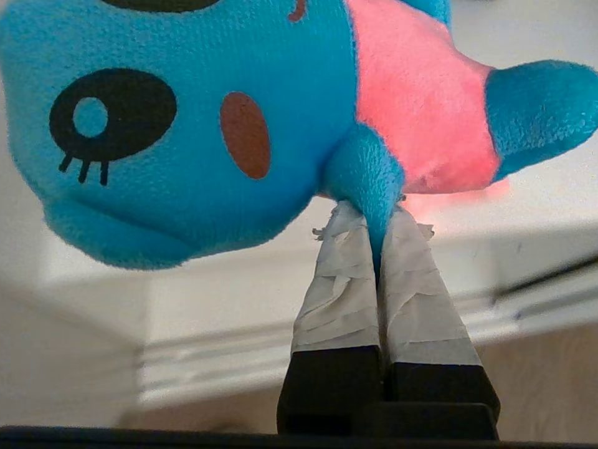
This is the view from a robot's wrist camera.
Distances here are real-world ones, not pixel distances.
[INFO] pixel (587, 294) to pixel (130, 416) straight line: 84 cm
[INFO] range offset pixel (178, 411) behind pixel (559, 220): 35 cm
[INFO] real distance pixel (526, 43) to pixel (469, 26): 9 cm
